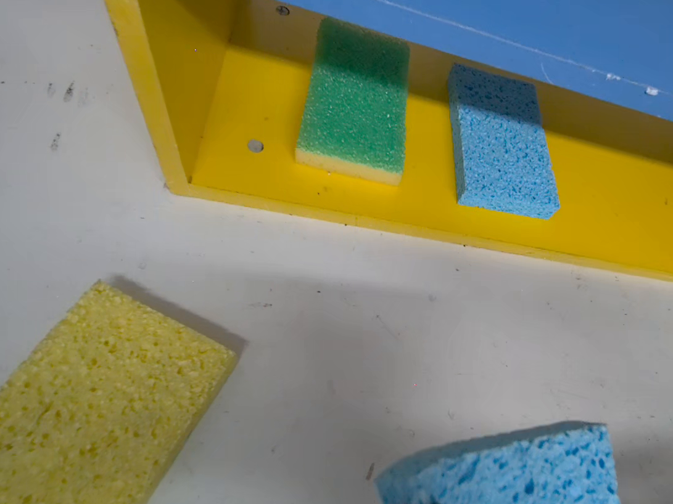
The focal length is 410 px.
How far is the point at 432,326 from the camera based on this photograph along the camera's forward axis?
25.9cm

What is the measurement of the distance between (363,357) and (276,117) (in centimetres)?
16.3

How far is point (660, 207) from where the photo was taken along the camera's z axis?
0.319 m

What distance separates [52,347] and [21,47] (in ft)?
0.649

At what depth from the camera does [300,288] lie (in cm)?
26.1

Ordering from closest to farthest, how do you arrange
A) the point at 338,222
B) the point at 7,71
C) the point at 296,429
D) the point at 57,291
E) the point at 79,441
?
the point at 79,441, the point at 296,429, the point at 57,291, the point at 338,222, the point at 7,71

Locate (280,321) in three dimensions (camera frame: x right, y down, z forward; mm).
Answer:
(-30, 39, 250)

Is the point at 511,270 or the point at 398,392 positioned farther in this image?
the point at 511,270

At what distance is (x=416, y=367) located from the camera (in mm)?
245

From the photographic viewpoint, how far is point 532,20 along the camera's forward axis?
17.4 centimetres

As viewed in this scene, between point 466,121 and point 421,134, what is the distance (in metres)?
0.034

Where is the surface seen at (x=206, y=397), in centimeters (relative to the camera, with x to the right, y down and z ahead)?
(-6.0, 6.7, 21.3)

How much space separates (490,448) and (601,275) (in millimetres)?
263

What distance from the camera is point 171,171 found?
261 mm

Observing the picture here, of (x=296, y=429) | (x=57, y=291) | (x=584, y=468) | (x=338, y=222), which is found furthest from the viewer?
(x=338, y=222)

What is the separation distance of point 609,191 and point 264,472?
32.3cm

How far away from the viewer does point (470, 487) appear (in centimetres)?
9.0

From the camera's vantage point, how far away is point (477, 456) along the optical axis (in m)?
0.093

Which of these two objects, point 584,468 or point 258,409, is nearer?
point 584,468

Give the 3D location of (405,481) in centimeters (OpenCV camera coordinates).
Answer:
(1.5, 4.7, 8.7)

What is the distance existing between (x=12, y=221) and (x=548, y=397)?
32.1cm

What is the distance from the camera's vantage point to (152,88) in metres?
0.213

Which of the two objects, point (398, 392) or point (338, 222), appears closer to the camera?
point (398, 392)
